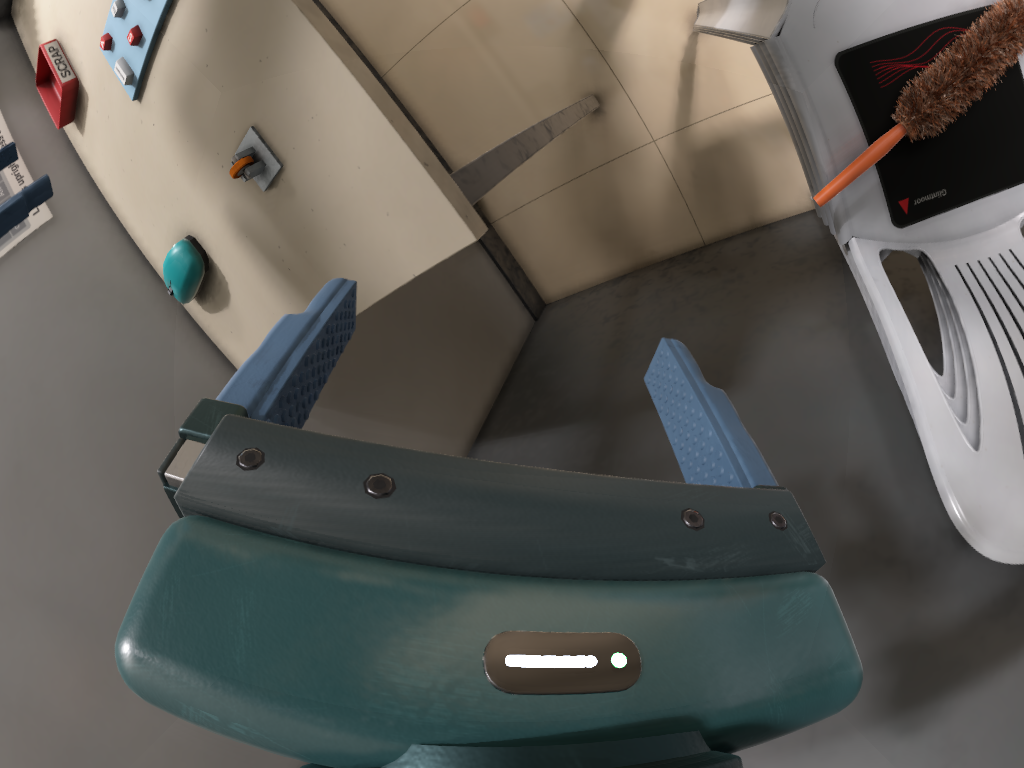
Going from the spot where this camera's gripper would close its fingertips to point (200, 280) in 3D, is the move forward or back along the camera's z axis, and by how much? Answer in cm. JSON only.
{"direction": "forward", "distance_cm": 27.5}

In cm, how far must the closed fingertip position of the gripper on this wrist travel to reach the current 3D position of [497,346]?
94.6

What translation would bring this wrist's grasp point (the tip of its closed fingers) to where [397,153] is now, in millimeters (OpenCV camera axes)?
(-79, -142, 111)

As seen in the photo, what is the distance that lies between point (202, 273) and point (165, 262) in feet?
0.182

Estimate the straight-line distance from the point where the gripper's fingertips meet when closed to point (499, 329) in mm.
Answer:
973

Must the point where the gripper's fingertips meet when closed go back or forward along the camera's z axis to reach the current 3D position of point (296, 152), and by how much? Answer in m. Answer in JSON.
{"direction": "forward", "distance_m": 0.131}

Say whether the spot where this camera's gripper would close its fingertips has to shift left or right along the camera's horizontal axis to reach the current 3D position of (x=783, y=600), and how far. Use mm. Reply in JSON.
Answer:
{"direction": "right", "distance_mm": 44}

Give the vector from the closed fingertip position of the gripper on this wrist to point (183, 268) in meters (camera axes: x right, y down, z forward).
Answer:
(-0.384, -0.116, 0.238)

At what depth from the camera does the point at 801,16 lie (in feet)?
0.853

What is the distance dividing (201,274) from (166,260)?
5.3cm

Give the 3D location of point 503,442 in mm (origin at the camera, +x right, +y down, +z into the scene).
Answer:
(-18, 120, 880)

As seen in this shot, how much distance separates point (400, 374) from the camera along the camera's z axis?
2.723 ft

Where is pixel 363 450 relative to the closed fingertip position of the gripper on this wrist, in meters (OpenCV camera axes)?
(-0.022, 0.029, -0.088)

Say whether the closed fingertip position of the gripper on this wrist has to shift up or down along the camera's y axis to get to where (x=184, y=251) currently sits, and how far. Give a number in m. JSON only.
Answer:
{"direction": "up", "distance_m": 0.135}

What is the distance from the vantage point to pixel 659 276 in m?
1.024

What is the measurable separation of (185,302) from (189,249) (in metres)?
0.104

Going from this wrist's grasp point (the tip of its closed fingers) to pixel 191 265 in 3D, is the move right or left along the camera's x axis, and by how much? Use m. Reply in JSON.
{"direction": "left", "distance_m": 0.373}

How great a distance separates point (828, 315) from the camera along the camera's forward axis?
0.578 metres

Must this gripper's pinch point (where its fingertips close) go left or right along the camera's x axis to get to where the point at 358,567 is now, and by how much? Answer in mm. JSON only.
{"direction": "left", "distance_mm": 18}

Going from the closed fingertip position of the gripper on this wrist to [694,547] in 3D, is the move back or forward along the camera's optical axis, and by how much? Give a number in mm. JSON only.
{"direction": "back", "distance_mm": 91}
